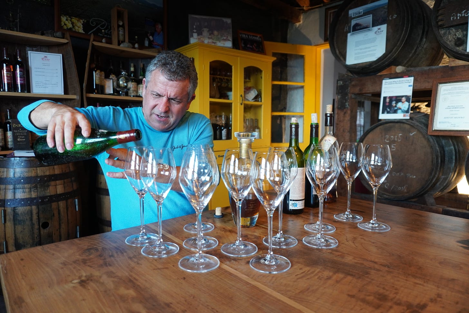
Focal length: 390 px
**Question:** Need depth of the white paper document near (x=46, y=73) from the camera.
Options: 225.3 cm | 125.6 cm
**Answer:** 225.3 cm

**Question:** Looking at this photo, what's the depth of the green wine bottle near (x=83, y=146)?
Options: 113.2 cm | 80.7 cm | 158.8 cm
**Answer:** 113.2 cm

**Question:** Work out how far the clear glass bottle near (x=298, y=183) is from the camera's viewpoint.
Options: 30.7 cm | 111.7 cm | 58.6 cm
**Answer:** 111.7 cm

